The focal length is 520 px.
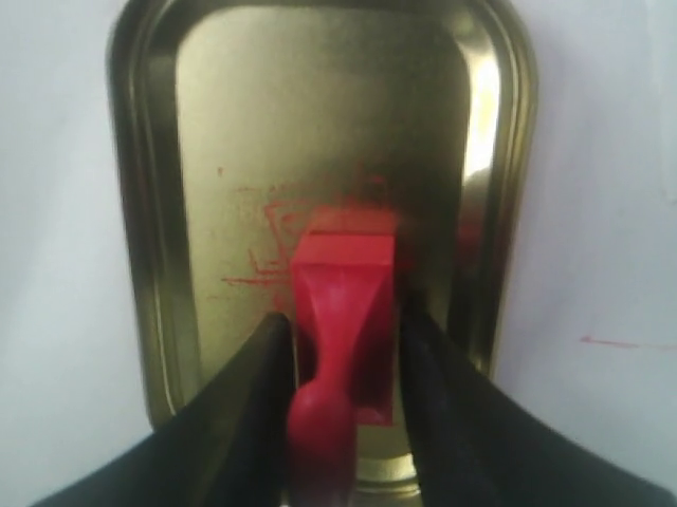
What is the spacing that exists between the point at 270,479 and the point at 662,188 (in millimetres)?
98

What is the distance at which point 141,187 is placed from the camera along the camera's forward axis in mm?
131

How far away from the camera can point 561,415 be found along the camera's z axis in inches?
5.18

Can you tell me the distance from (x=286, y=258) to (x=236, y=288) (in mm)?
16

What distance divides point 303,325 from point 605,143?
74mm

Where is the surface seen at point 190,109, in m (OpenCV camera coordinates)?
(-0.034, -0.028, 0.123)

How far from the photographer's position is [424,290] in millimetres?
125

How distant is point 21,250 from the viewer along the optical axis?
0.144 m

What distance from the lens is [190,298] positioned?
0.138m

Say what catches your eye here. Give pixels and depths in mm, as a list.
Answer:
- white tabletop (592, 158): 113 mm
- red stamp (341, 306): 93 mm
- gold tin lid (148, 211): 133 mm

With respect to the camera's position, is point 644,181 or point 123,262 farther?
point 123,262

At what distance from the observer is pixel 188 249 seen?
13.4 cm

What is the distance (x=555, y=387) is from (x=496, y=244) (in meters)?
0.041

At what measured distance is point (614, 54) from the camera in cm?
10.6

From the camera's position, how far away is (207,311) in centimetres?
13.8

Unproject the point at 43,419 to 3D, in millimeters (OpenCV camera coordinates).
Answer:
(-89, 58, 161)

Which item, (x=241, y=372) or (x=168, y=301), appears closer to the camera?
(x=241, y=372)
